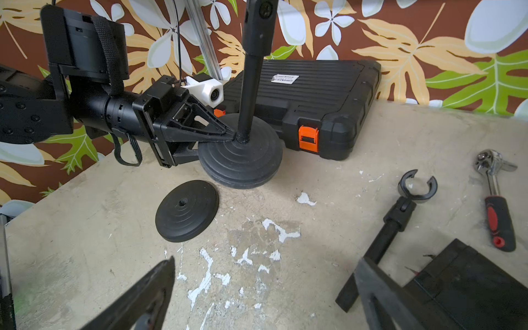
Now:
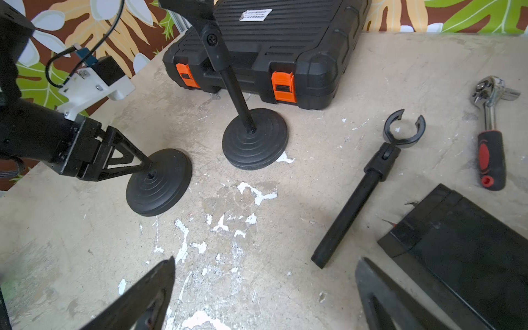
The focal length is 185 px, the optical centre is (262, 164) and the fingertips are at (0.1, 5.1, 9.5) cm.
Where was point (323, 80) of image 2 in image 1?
[344, 138]
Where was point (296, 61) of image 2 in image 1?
[321, 119]
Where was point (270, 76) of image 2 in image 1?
[298, 129]
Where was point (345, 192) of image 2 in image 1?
[365, 239]
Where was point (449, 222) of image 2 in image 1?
[468, 275]
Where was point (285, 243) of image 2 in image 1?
[309, 283]
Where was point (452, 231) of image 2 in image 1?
[472, 284]
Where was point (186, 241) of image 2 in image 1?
[210, 271]
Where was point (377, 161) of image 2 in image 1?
[395, 212]
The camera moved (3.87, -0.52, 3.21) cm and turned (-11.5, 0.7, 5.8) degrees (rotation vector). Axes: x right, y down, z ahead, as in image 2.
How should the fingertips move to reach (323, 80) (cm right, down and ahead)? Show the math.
In image 1: (344, 138)
Lens distortion: small
With the camera's turn undone = (344, 138) rotated by (11.5, -0.7, -5.8) degrees = (341, 90)
Shift in x = 341 - 323 = 18 px
Pixels from centre = 341 - 262 = 79 px
Depth = (focal length * move right - pixels from centre * move ahead) / shift = (185 * 3.87 - 79 * 3.21) / 18 = (715.95 - 253.59) / 18 = 462.36 / 18 = 25.7 cm
Right of the camera ≈ 8.4 cm
Down from the camera ≈ -10.9 cm
Offset = (right, down, depth) - fingertips = (8.4, -10.9, 25.7) - (0.1, 5.1, 9.5) = (8.3, -16.0, 16.2) cm
Between the fingers? no
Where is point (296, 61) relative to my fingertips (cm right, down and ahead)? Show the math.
In image 1: (321, 119)
Lens distortion: small
With the camera's turn undone = (321, 119) rotated by (11.5, -0.7, -5.8) degrees = (316, 71)
Shift in x = 316 - 296 = 20 px
Pixels from centre = 316 - 262 = 54 px
Depth = (focal length * move right - pixels from centre * move ahead) / shift = (185 * 3.87 - 54 * 3.21) / 20 = (715.95 - 173.34) / 20 = 542.61 / 20 = 27.1 cm
Right of the camera ≈ 4.8 cm
Down from the camera ≈ -14.2 cm
Offset = (right, down, depth) - fingertips = (4.8, -14.2, 27.1) - (0.1, 5.1, 9.5) = (4.7, -19.3, 17.6) cm
Between the fingers? no
